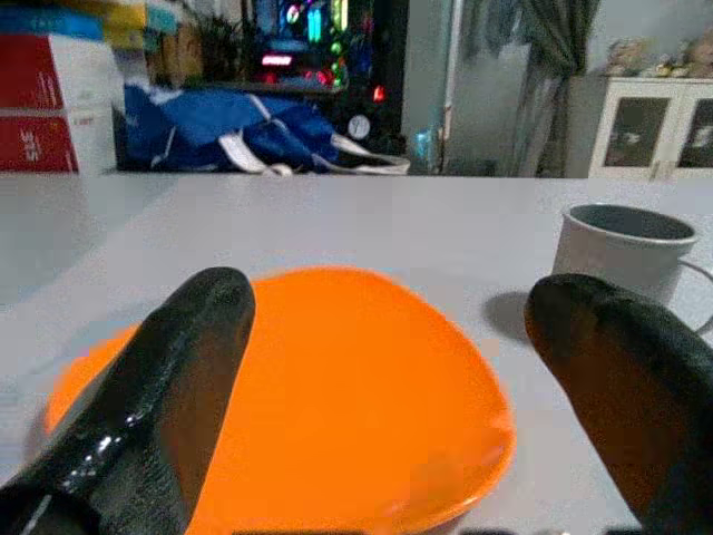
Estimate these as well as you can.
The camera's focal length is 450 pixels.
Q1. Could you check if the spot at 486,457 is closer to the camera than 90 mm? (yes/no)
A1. No.

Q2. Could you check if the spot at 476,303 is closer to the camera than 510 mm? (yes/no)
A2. Yes.

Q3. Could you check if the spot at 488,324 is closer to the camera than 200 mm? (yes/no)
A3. No.

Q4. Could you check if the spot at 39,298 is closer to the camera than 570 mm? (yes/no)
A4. Yes.

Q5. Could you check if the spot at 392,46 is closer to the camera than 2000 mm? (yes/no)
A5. Yes.

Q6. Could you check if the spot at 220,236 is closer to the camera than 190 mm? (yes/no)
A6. No.

